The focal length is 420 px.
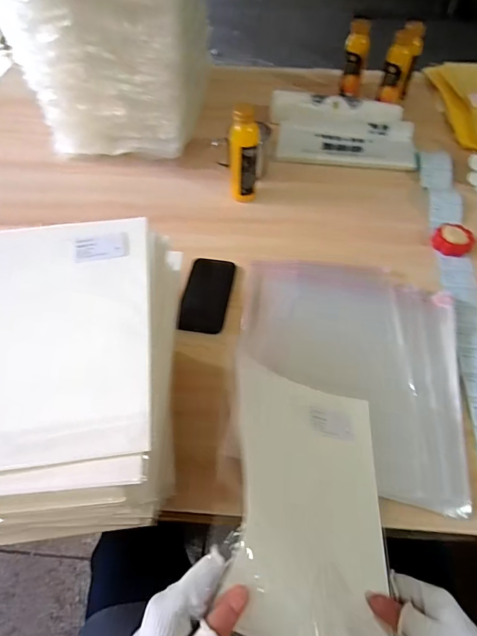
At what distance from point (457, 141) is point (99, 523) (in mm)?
1040

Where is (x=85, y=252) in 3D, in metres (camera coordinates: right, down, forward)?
(-0.172, -0.073, 0.467)

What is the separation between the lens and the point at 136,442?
0.34 metres

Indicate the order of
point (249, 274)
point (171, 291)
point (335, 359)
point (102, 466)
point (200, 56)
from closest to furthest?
point (102, 466) < point (171, 291) < point (335, 359) < point (249, 274) < point (200, 56)

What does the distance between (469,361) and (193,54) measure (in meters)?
0.78

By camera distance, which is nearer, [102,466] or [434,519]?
[102,466]

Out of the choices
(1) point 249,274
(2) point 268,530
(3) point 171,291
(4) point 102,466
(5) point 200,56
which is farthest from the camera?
(5) point 200,56

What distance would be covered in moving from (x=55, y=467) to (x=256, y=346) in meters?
0.34

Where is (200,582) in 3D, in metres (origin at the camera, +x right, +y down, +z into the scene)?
(-0.028, 0.194, 0.312)

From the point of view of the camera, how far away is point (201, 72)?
934mm

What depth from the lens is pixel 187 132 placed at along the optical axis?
2.986 feet

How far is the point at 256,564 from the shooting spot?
44.4cm

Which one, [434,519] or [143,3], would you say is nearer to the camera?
[434,519]

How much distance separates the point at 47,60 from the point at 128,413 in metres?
0.67

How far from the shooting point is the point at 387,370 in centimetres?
59.2

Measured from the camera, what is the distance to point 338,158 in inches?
35.10

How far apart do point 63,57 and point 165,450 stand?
26.57 inches

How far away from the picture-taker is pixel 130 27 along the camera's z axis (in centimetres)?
68.0

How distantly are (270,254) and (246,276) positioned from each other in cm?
11.7

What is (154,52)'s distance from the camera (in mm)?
712

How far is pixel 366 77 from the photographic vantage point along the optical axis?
1.03 m

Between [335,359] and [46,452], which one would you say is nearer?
[46,452]

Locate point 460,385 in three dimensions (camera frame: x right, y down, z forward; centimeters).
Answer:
(30.3, 9.2, 57.5)
